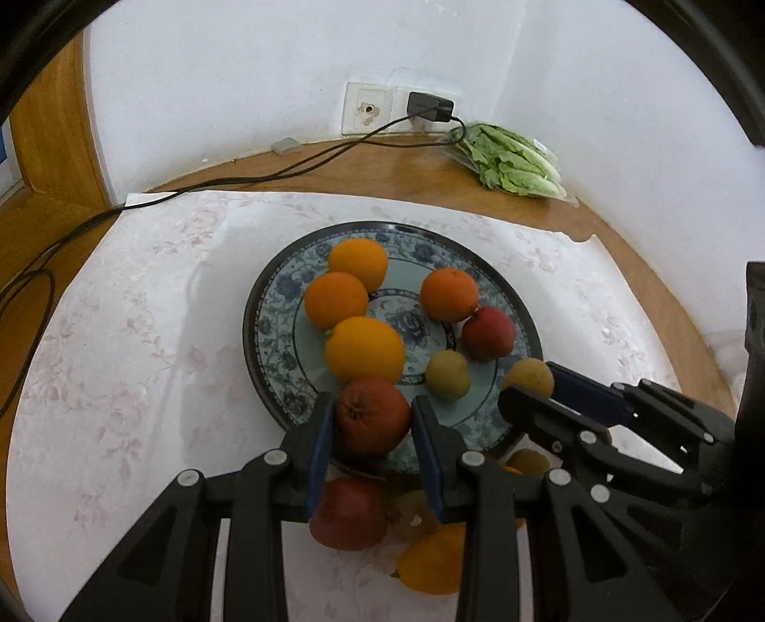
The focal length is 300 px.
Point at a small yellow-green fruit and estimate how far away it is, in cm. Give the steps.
Location: (447, 374)
Endpoints: (425, 381), (470, 370)
Span in the image = sqrt((470 - 425)^2 + (381 - 370)^2) = 46 px
True span ≈ 2.3 cm
Depth = focal length * true span / span in the image = 300 * 2.3 / 46 = 15.0 cm
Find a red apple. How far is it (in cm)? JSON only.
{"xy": [487, 333], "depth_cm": 14.9}
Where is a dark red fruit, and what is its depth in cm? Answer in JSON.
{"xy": [371, 415], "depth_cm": 10.5}
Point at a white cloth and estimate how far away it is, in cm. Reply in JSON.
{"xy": [119, 359], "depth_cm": 12.9}
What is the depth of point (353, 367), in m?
0.12
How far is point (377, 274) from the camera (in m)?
0.17
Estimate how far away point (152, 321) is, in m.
0.15
